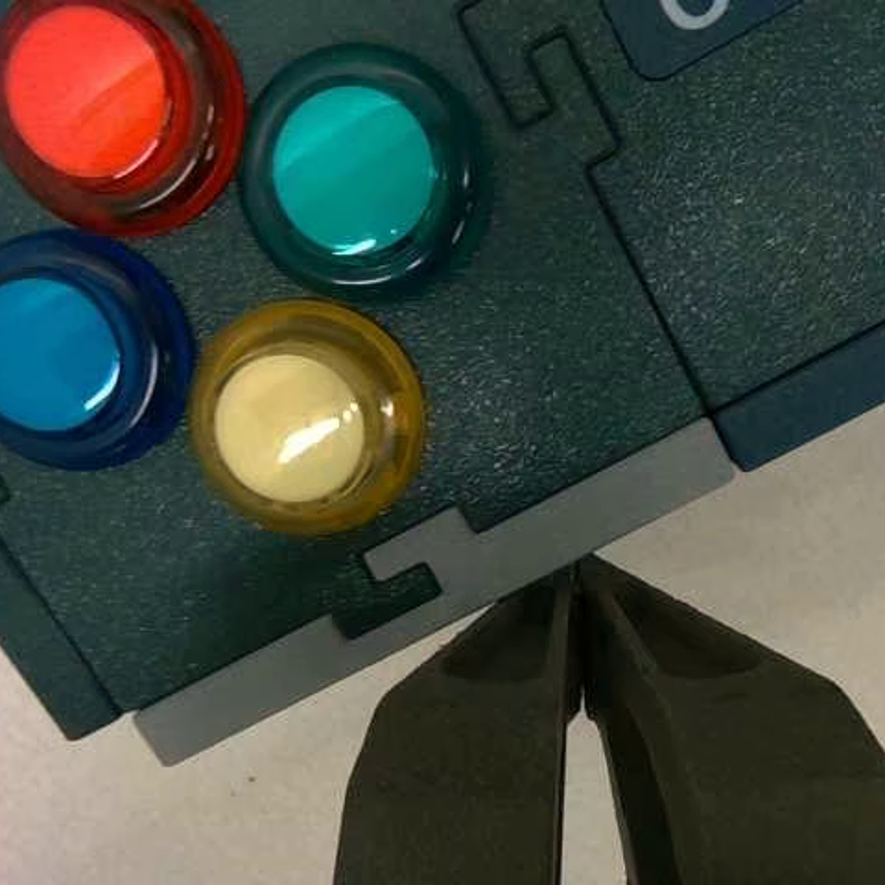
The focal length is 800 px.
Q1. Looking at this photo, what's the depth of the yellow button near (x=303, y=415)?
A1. Close to 10.7 centimetres.

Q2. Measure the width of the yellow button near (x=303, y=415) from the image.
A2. Around 3.2 centimetres, I'd say.

